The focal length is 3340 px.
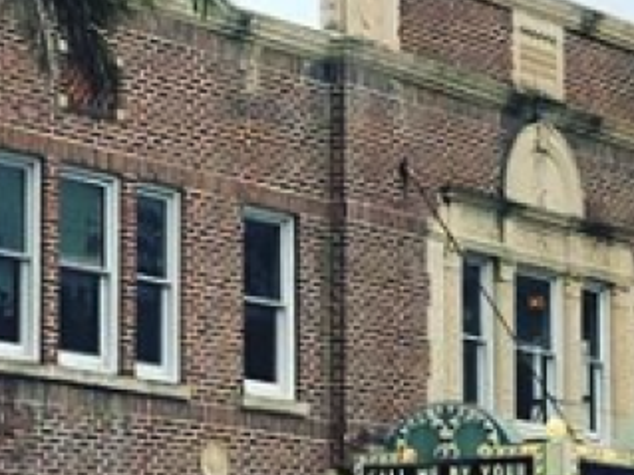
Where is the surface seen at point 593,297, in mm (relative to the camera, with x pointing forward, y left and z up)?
(39263, -3230, -698)

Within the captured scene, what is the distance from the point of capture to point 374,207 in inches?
1388

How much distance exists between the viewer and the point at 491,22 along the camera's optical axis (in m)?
37.8

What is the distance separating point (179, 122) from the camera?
32786mm

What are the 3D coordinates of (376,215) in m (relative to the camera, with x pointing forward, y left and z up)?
(35.29, -0.63, 0.23)

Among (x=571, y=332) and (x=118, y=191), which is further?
(x=571, y=332)

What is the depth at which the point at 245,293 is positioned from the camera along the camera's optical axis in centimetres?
3384

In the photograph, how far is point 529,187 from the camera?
37.8m

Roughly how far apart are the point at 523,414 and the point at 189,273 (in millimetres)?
6418

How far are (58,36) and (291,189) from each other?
735 centimetres

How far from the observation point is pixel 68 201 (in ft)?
104

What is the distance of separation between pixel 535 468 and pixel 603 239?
7.22 meters

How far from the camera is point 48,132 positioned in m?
31.1

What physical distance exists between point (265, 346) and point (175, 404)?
2085 millimetres

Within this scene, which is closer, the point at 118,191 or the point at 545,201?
the point at 118,191

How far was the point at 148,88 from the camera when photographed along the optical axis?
32.4 metres

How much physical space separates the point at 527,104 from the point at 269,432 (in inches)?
237

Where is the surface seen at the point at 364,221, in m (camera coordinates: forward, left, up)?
(35.07, -0.50, 0.17)

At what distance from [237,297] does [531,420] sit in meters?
5.75

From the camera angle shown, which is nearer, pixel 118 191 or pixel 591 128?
pixel 118 191

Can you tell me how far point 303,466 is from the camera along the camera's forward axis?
34.1m
